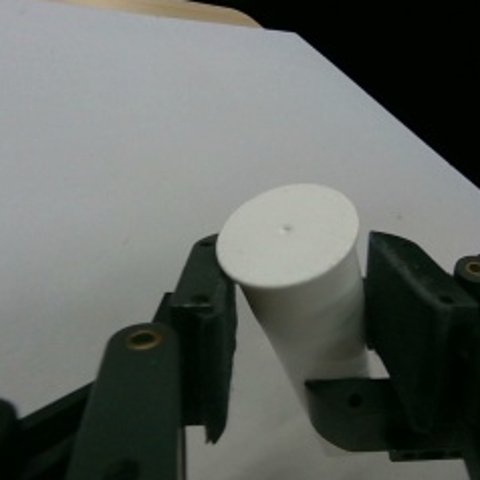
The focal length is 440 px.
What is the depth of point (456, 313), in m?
0.070
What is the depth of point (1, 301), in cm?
16.3
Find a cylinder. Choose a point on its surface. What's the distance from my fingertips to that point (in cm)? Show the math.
Where the fingertips would meet: at (305, 263), depth ≈ 11.2 cm
Cylinder: at (297, 289), depth ≈ 7.9 cm
Ahead = object depth - fingertip depth = 7.9 - 11.2 = -3.3 cm
Right of the fingertips ≈ -0.5 cm
Down from the fingertips ≈ 0.3 cm
Total distance = sqrt(ahead^2 + right^2 + down^2) = sqrt((-3.3)^2 + (-0.5)^2 + 0.3^2) = 3.4 cm
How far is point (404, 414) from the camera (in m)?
0.080
